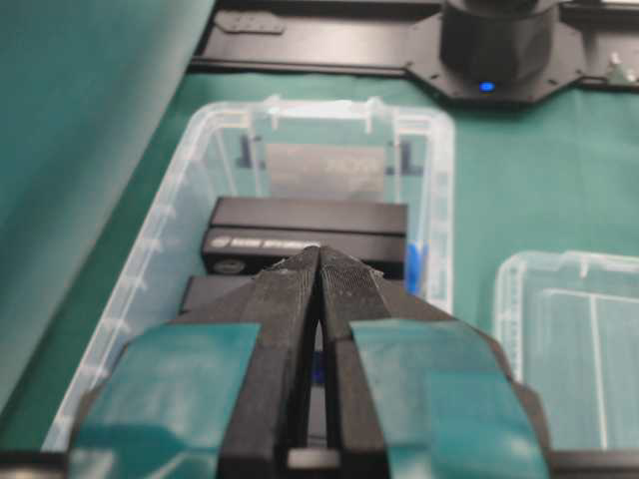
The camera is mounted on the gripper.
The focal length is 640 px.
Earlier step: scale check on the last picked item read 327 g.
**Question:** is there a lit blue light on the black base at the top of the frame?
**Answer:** Yes, there's one.

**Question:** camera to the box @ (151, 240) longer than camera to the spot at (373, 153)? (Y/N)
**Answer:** N.

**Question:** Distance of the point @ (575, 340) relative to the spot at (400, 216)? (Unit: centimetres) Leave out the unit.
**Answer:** 17.6

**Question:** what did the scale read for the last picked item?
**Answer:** 327 g

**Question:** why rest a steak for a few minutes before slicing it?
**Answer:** Resting helps the meat hold onto its juices, so less runs out when you cut it.

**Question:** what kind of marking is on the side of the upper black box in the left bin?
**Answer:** It has a line of light-coloured printing along its side.

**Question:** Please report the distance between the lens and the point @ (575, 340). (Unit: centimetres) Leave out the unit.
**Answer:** 48.8

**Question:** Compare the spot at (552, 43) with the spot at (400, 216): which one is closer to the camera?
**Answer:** spot at (400, 216)

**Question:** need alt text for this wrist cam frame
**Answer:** Gripper with teal finger pads above a clear plastic bin holding black boxes on a green surface.

